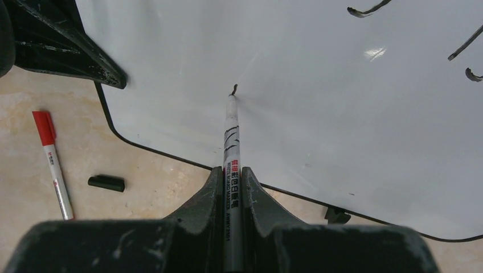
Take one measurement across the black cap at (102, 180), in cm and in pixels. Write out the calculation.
Actual size ≈ 4.3 cm
Endpoints: (89, 178), (124, 185)
Size in the image = √((124 − 89)² + (185 − 178)²) = 36 px
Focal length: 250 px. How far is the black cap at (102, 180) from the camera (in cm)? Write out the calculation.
Depth = focal length × actual size ÷ size in the image = 250 × 4.3 ÷ 36 = 29.9 cm
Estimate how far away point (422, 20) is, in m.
0.121
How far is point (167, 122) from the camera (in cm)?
23.3
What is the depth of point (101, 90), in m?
0.220
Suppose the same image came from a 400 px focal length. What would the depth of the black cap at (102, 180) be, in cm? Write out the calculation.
Depth = focal length × actual size ÷ size in the image = 400 × 4.3 ÷ 36 = 47.8 cm
